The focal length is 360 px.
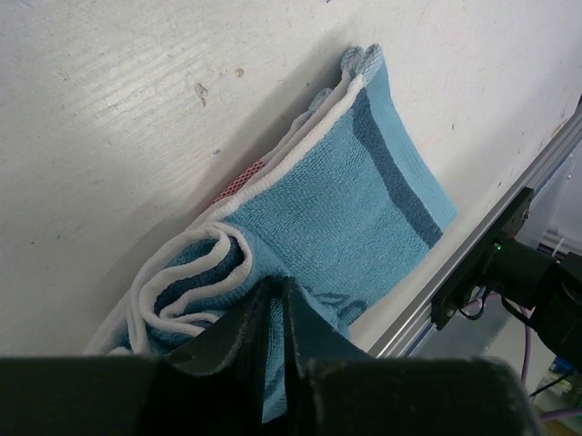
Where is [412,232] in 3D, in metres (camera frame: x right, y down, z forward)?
(0.063, 0.006, 0.193)

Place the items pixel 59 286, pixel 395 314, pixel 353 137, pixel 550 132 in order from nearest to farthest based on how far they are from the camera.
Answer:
pixel 59 286 < pixel 353 137 < pixel 395 314 < pixel 550 132

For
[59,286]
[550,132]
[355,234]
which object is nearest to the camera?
[59,286]

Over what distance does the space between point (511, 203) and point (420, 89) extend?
0.953 feet

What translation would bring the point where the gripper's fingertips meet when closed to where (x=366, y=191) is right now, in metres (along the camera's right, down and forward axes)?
(0.041, -0.038, 0.016)

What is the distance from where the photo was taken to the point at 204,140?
116 mm

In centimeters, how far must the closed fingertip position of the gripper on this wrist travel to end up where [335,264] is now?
3.3

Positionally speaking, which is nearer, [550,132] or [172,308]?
[172,308]

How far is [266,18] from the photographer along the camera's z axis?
4.44 inches

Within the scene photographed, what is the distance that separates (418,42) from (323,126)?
0.08 metres

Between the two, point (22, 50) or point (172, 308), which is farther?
point (172, 308)

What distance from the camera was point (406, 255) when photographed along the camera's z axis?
0.647 feet

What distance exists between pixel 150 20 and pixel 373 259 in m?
0.14

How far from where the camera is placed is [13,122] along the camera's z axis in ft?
0.27

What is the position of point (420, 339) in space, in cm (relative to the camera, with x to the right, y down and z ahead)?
(13.6, 13.0, 38.7)

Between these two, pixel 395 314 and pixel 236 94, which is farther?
pixel 395 314

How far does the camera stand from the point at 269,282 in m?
0.14

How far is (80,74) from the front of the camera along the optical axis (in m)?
0.09

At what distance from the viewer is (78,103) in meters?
0.09

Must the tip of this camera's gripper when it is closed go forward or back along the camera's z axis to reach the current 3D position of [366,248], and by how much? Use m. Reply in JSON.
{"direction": "forward", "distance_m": 0.031}

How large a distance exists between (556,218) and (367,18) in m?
0.69

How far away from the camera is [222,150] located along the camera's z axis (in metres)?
0.12

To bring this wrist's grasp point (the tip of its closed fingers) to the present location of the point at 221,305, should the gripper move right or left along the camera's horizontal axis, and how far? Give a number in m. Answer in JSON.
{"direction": "left", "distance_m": 0.018}

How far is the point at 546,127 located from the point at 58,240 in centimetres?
46.6

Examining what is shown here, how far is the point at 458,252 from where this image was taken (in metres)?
0.37

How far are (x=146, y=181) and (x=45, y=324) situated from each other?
5.3 cm

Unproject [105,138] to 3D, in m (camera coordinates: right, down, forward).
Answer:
(-0.052, -0.022, 0.096)
